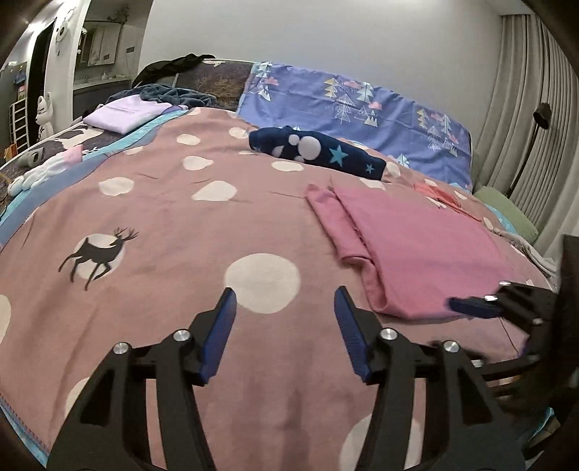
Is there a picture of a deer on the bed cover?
Yes, a dark deer

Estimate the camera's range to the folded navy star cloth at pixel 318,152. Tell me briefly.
0.556m or so.

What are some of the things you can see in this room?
A bed, blankets, folded cloths, curtains and robot grippers

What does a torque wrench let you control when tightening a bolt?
How much turning force is applied

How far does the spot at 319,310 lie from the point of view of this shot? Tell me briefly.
Approximately 0.186m.

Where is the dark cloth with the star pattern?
It is lying on the bed, in front of the blue cloth with tree patterns.

